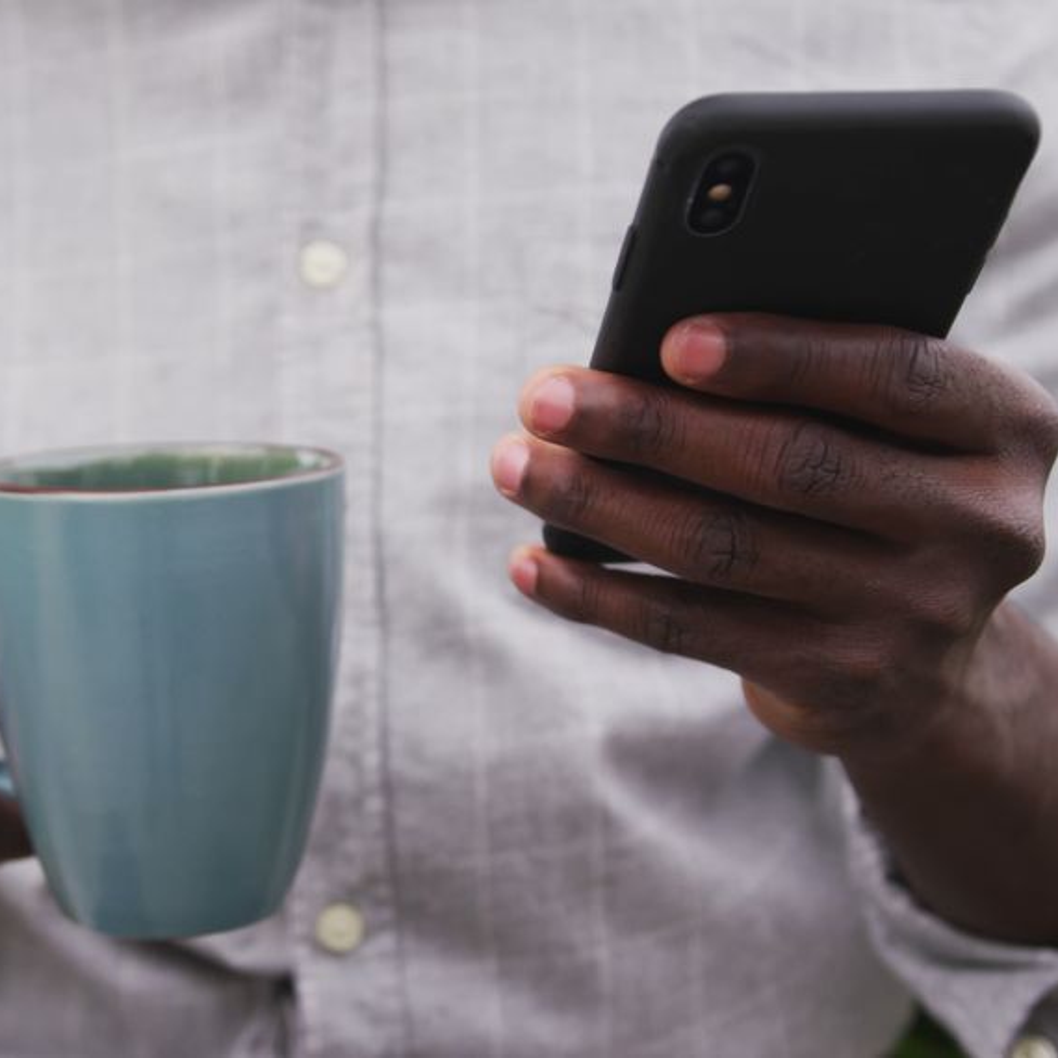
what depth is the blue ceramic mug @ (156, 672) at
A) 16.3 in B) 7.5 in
A
